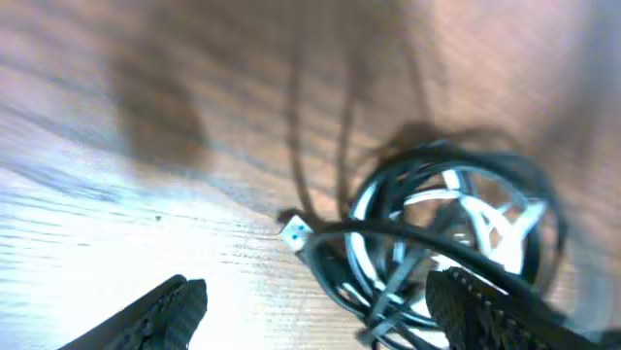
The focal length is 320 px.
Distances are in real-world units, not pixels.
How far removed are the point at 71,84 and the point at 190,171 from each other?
0.146 feet

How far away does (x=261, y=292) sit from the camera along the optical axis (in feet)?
0.47

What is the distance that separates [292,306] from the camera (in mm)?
153

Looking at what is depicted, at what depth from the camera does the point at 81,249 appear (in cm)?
11.0

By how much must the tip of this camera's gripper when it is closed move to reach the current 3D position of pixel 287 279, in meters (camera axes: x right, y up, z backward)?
(-0.011, -0.015, -0.053)

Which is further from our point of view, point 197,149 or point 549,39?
point 549,39

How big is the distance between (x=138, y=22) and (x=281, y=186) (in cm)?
7.6

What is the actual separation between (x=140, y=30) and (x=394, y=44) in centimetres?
9.8

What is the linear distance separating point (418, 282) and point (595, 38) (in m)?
0.18

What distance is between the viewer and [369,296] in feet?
0.51

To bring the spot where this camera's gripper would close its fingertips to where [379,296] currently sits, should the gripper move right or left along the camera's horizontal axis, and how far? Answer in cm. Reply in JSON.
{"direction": "right", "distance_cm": 3.2}

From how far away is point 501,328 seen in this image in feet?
0.21

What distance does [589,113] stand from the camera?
0.20m

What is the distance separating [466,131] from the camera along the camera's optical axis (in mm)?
166

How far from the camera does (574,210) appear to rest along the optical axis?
23.2 centimetres

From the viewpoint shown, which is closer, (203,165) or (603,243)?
(203,165)

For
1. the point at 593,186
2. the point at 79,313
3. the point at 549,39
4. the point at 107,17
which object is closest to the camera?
the point at 107,17

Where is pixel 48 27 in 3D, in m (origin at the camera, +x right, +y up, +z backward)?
(-0.077, 0.043, -0.090)

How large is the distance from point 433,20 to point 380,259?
111 millimetres

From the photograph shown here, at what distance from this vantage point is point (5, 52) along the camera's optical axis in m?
0.09

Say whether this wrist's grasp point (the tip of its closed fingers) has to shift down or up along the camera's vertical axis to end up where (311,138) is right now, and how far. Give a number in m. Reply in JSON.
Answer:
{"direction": "up", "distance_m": 0.049}

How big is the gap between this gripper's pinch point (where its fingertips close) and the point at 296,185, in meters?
0.05

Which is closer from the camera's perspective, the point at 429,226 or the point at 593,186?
the point at 429,226

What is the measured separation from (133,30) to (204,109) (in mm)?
32

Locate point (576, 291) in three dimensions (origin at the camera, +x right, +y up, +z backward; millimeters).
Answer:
(227, -100, -269)

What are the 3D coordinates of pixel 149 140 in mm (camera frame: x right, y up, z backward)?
(-57, 12, -109)

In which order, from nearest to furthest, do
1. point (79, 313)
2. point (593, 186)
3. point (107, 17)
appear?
point (107, 17) → point (79, 313) → point (593, 186)
